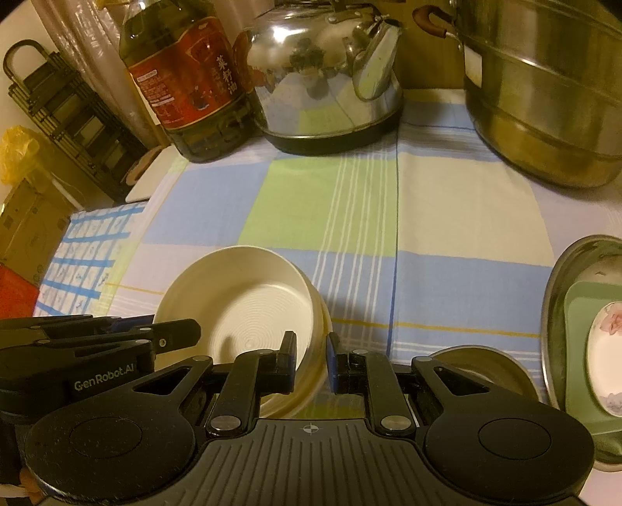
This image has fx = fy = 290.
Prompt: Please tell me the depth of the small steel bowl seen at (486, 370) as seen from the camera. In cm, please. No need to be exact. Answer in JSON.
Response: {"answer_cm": 16}

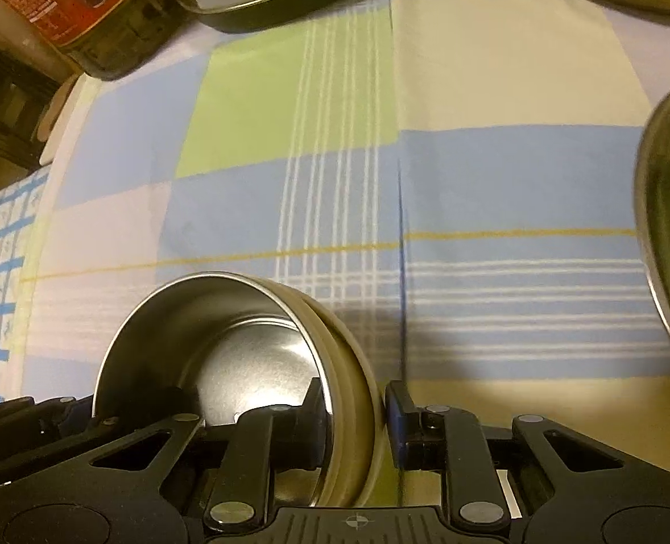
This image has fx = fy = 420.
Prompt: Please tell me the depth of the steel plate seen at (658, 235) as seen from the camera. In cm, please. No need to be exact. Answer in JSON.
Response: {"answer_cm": 16}

